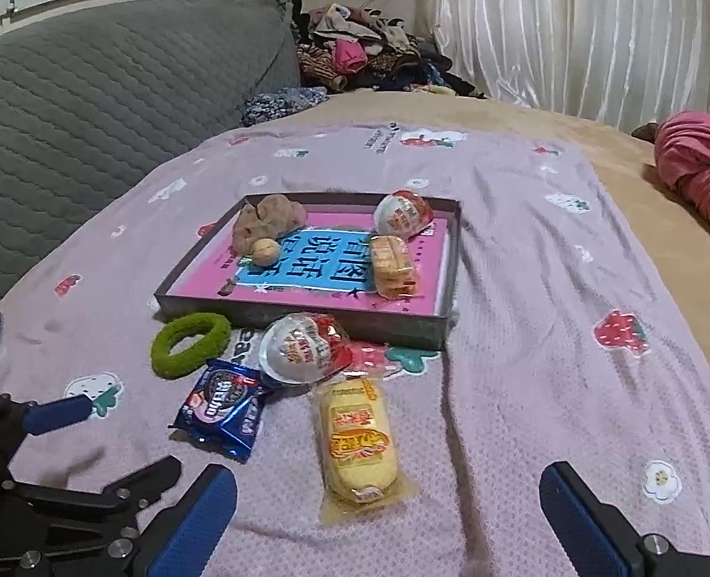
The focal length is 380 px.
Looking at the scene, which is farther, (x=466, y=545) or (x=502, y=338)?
(x=502, y=338)

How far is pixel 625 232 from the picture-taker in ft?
1.44

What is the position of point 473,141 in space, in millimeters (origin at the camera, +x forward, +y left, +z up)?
(777, -256, 345)

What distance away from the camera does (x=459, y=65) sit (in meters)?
2.10

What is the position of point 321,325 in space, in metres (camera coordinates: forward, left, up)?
(0.276, 0.025, -0.027)

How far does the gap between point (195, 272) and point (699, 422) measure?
554 mm

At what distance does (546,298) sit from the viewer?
1.123 ft

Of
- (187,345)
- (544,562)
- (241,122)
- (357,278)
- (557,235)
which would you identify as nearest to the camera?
(544,562)

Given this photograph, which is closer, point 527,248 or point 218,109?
point 527,248

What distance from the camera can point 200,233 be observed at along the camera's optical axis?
0.52 metres

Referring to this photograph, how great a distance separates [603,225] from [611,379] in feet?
1.04

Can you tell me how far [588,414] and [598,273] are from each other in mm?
214

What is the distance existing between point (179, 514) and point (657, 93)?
3.18 metres

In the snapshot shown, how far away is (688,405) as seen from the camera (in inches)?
8.37

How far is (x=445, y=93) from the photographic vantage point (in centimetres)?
176.0

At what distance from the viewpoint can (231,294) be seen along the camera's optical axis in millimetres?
393

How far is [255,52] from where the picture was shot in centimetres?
127.7

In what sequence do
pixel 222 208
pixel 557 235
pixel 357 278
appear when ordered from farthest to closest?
pixel 222 208 → pixel 557 235 → pixel 357 278

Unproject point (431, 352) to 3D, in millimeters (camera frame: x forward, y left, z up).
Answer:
(304, -64, -53)

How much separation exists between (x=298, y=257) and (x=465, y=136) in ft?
1.96

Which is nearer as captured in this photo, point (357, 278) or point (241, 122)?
point (357, 278)

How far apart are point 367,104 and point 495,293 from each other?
1.18 meters

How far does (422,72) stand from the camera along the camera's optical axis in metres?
1.74
